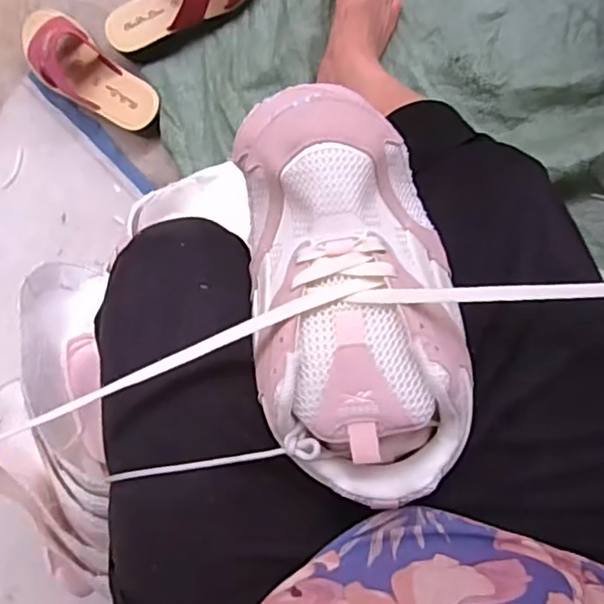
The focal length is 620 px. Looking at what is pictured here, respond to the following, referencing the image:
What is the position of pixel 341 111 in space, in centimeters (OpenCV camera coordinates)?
(2.3, -11.1, 36.2)

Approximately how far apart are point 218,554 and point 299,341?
0.428ft

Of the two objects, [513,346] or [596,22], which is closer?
[513,346]

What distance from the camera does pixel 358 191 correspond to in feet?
1.176

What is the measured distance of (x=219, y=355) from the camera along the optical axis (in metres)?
0.379

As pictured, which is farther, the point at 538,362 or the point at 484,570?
the point at 538,362

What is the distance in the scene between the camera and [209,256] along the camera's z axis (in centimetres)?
39.5

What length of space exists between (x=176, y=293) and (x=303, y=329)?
0.081 meters

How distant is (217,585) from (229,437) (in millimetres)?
82

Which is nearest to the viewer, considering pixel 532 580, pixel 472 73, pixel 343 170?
pixel 532 580

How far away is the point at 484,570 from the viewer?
1.025 ft

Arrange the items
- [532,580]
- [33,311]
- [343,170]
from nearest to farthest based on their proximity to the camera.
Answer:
[532,580], [343,170], [33,311]

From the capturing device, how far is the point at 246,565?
354 millimetres

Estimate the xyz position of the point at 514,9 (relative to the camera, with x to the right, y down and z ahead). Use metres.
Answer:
(0.250, -0.344, 0.729)

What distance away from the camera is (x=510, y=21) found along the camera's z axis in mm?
729

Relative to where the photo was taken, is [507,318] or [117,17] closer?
[507,318]

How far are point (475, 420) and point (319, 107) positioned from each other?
0.684ft

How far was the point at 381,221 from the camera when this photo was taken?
37.1cm

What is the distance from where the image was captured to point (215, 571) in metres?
0.350

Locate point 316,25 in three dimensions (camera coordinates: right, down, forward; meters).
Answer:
(0.017, -0.330, 0.740)

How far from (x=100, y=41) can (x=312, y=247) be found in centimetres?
62.0

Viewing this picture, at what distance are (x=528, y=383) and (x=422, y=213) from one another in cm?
12.5

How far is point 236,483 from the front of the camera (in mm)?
368
